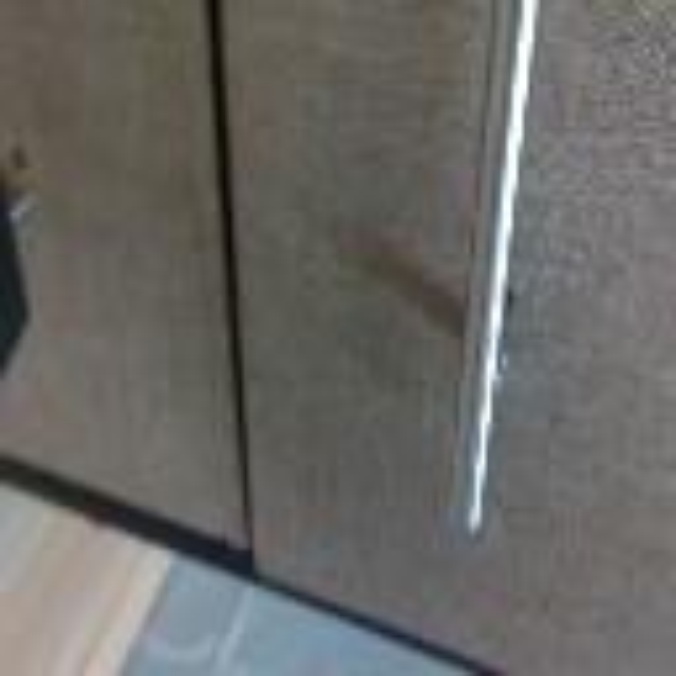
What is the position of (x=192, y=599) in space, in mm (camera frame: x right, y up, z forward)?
(-146, -197, 656)

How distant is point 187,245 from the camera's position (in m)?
0.273

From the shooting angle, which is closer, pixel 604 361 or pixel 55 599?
pixel 604 361

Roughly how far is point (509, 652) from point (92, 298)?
0.224m

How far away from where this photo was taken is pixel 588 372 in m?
0.229

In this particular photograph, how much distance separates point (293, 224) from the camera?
0.249m

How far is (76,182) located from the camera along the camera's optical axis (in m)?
0.281

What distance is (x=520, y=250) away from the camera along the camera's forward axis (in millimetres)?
221

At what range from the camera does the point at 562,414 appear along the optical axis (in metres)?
0.239

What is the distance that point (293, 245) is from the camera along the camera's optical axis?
0.253 m

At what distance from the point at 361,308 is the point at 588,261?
83mm

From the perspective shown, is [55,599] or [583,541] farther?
[55,599]

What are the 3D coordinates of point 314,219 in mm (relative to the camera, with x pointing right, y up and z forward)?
(-9, 33, 245)

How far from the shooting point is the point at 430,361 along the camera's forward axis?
0.823ft

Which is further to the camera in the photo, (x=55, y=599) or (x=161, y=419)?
(x=55, y=599)

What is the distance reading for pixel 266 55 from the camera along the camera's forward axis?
0.227 meters

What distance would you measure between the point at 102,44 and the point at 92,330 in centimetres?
10.4

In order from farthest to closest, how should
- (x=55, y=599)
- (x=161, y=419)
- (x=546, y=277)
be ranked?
(x=55, y=599), (x=161, y=419), (x=546, y=277)

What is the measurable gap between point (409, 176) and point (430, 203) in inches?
0.40

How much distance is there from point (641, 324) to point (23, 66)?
0.246 m

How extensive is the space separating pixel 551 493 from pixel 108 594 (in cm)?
50.3

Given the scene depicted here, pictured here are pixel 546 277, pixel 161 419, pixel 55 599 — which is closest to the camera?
pixel 546 277

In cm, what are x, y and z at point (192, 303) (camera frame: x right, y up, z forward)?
(-6.4, 1.1, 28.4)
